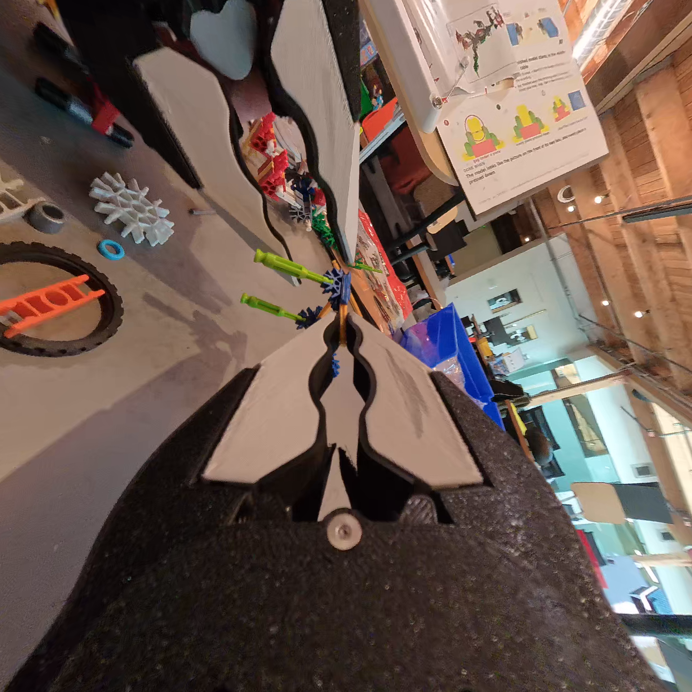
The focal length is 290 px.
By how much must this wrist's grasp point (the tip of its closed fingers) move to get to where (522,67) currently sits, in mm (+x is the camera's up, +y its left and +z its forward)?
(330, -217, 207)

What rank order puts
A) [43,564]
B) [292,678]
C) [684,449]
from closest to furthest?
[292,678] → [43,564] → [684,449]

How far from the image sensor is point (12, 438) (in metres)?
0.092

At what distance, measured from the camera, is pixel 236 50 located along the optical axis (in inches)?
4.71

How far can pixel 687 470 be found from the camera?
4.612 m

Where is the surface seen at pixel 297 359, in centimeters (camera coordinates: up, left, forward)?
(-0.5, 1.7, 10.1)

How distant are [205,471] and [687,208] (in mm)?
4644

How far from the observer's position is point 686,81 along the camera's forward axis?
2927 mm

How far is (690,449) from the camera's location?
4569 millimetres

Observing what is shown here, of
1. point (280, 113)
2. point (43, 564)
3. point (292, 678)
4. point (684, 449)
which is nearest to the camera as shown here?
point (292, 678)

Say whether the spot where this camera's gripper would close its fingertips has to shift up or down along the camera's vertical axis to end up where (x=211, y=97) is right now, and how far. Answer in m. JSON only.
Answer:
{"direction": "up", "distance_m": 0.079}

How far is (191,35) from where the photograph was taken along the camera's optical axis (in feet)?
0.365

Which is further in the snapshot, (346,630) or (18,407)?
(18,407)

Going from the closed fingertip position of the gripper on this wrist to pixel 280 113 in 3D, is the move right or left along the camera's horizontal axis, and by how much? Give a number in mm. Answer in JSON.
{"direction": "left", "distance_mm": 33}

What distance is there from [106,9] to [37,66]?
9.7cm

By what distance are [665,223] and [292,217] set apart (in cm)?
590.0

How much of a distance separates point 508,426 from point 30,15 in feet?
8.841

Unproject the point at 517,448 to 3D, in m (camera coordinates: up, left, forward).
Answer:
(-0.025, -0.042, 0.071)

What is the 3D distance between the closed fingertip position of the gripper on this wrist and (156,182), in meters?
0.149

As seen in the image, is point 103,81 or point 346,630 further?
point 103,81

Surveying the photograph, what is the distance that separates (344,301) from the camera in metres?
0.137

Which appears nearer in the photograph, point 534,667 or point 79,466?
point 534,667

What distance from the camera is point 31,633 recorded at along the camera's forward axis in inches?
3.20

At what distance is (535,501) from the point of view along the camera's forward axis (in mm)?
60

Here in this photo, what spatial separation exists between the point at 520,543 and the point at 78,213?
20.0 cm

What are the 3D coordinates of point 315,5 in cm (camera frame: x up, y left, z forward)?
(12.1, 1.1, 10.3)

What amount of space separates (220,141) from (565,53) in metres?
0.537
